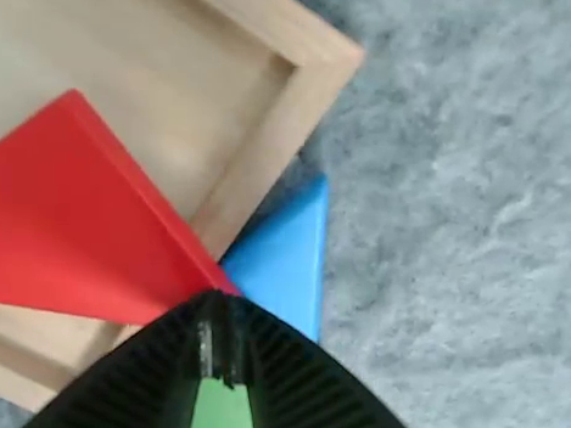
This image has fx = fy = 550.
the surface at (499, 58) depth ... 0.12 m
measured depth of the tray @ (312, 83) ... 0.11 m
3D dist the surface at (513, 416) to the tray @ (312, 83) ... 0.11 m
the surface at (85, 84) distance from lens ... 0.11 m
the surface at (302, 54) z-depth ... 0.11 m
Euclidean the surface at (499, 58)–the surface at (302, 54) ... 0.04 m
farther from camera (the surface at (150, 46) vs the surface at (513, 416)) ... the surface at (513, 416)
